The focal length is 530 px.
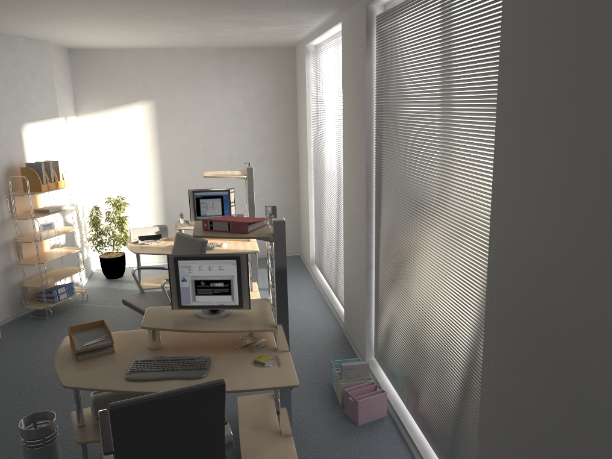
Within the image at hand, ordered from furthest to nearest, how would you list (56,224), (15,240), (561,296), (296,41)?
(296,41) → (56,224) → (15,240) → (561,296)

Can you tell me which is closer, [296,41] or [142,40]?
[142,40]

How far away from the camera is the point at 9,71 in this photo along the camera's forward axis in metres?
5.69

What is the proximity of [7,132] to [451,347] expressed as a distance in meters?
5.11

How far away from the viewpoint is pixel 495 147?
2243 mm

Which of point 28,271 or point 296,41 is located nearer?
point 28,271

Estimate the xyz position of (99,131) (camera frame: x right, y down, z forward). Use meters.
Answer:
(-2.80, -1.33, 7.24)

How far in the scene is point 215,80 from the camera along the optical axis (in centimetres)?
734

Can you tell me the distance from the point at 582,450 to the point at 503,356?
53 cm

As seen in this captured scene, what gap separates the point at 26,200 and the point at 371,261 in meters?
3.95

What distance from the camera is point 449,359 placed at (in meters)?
3.02

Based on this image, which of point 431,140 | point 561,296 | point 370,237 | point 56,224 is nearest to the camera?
point 561,296

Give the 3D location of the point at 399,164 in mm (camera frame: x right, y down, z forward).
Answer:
(639, -445, 3668)

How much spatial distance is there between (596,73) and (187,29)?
4654mm

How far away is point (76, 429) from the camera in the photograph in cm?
334

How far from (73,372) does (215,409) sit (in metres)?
1.20

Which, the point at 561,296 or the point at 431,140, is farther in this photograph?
the point at 431,140

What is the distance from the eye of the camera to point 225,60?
7303mm

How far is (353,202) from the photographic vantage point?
4.72 metres

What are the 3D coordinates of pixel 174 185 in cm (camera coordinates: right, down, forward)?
(-186, -63, 756)

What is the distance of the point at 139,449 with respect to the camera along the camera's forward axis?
233 cm

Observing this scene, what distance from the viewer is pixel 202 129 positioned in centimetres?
746

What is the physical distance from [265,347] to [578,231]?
2.12 metres
